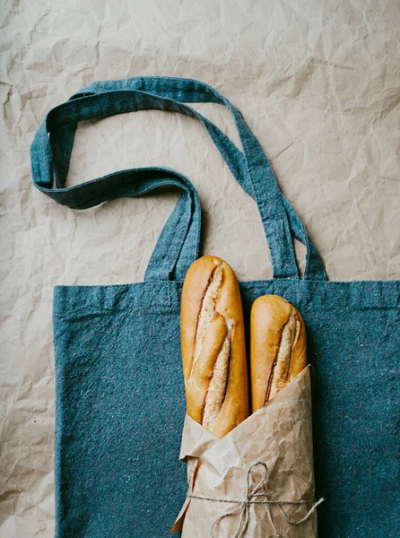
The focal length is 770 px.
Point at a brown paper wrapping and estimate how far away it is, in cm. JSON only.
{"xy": [234, 464], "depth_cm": 77.7}
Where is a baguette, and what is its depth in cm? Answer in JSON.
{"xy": [214, 347], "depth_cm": 80.6}
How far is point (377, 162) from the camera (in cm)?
93.2
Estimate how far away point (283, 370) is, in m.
0.82
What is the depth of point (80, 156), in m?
0.94
